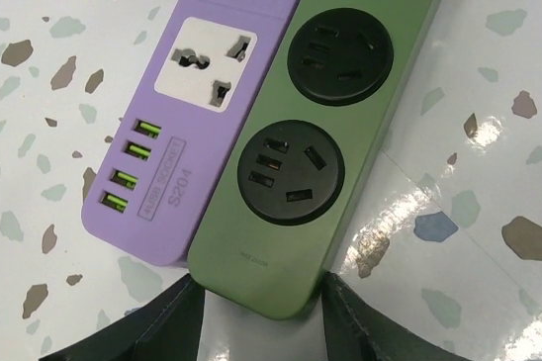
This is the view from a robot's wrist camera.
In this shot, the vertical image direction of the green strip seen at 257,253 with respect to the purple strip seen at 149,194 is down.
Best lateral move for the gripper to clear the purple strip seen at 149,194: right.
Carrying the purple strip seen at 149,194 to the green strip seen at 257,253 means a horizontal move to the right in the frame.
